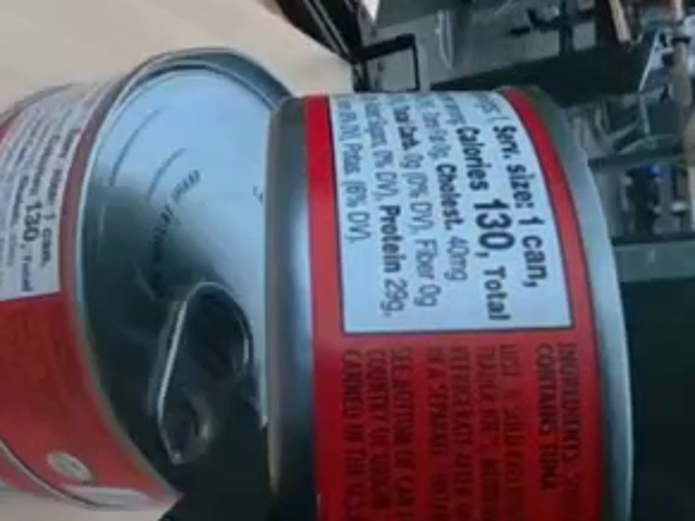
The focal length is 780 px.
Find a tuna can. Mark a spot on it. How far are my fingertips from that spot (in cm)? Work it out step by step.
Where the fingertips would meet: at (420, 447), depth ~ 10.9 cm
Tuna can: at (447, 331), depth ~ 7.0 cm
Forward = object depth - fingertip depth = 7.0 - 10.9 = -3.9 cm
Right of the fingertips ~ -0.1 cm
Down from the fingertips ~ -1.7 cm
Total distance = sqrt(forward**2 + right**2 + down**2) = sqrt((-3.9)**2 + (-0.1)**2 + (-1.7)**2) = 4.3 cm
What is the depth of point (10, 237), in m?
0.123
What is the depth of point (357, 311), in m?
0.070
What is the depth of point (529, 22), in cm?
375.7
